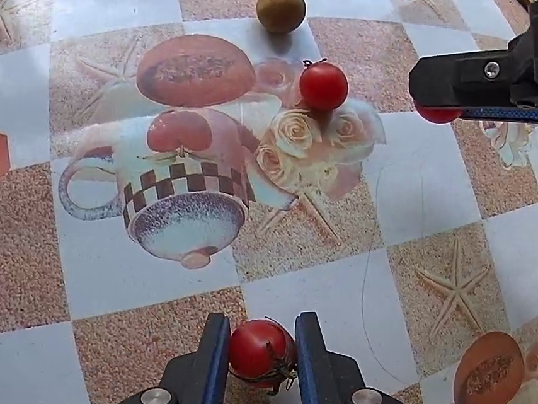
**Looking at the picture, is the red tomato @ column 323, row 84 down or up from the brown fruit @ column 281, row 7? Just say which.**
down

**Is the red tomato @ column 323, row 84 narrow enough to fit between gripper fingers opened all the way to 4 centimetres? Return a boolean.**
true

